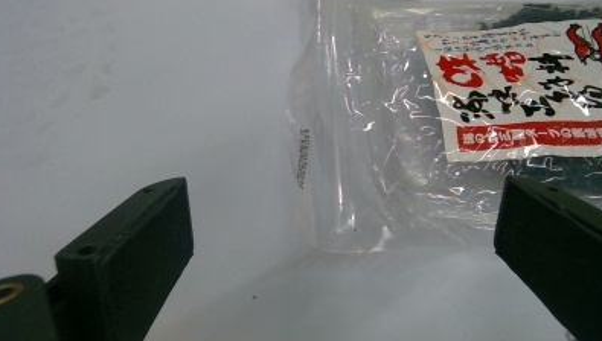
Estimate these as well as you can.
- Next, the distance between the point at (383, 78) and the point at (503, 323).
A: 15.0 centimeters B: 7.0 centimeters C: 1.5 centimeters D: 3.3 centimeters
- A
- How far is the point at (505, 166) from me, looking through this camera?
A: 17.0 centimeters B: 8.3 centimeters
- A
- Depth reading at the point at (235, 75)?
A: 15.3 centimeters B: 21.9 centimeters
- B
